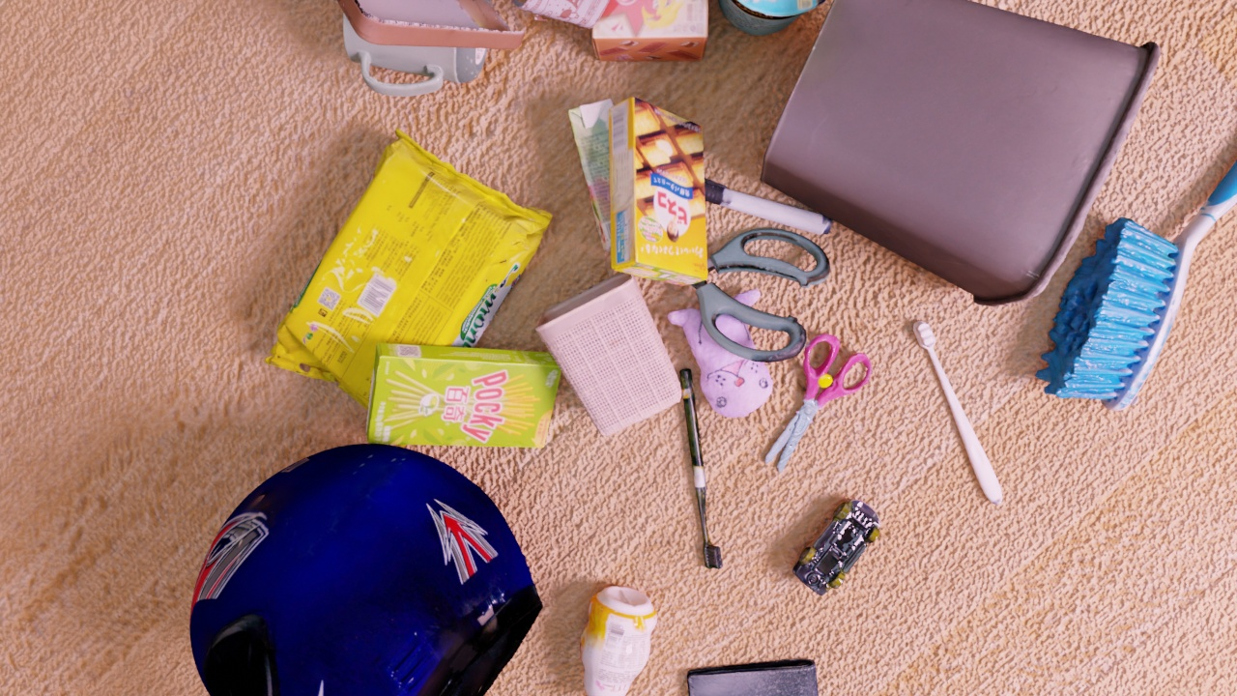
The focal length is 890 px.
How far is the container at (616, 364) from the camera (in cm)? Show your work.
Edge pixels: (579, 294), (641, 421)
Actual span: about 12.1 cm
Span in the image = sqrt((641 - 579)^2 + (421 - 294)^2) = 141 px
Distance = focal length * actual span / span in the image = 890 * 12.1 / 141 = 76.4 cm
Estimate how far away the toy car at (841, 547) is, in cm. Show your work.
Edge pixels: (870, 506), (807, 586)
Actual span: about 9.1 cm
Span in the image = sqrt((870 - 807)^2 + (586 - 506)^2) = 102 px
Distance = focal length * actual span / span in the image = 890 * 9.1 / 102 = 79.4 cm
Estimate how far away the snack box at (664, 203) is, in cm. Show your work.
Edge pixels: (657, 107), (657, 280)
Actual span: about 14.3 cm
Span in the image = 280 - 107 = 173 px
Distance = focal length * actual span / span in the image = 890 * 14.3 / 173 = 73.6 cm
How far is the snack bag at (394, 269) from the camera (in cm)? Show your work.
Edge pixels: (296, 303), (545, 443)
Actual span: about 24.9 cm
Span in the image = sqrt((545 - 296)^2 + (443 - 303)^2) = 286 px
Distance = focal length * actual span / span in the image = 890 * 24.9 / 286 = 77.5 cm
